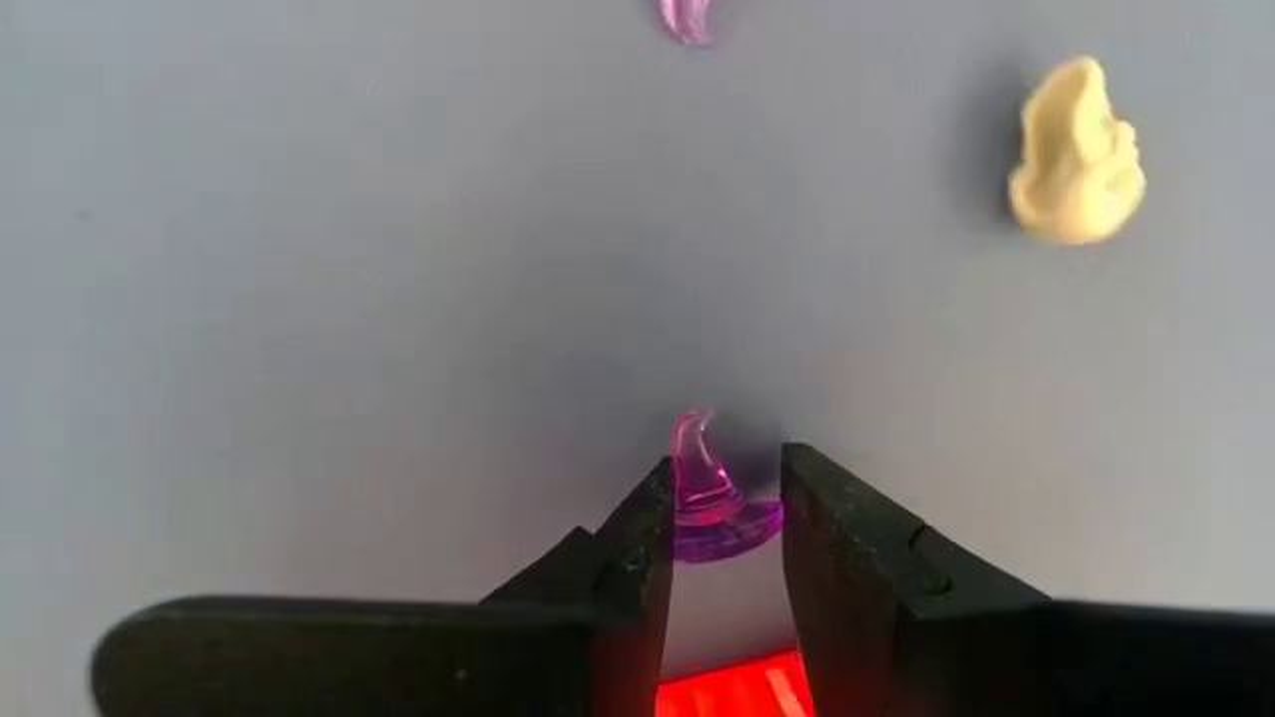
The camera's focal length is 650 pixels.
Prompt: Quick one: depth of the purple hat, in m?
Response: 0.108 m

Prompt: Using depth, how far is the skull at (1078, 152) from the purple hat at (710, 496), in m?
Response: 0.073 m

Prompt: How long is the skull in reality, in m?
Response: 0.025 m

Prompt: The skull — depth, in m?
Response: 0.086 m

